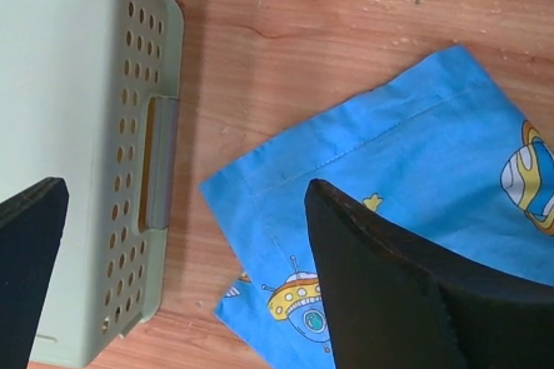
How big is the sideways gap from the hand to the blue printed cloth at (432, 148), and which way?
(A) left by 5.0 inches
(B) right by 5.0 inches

(B) right by 5.0 inches

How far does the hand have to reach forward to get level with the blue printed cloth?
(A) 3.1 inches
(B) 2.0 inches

(A) 3.1 inches

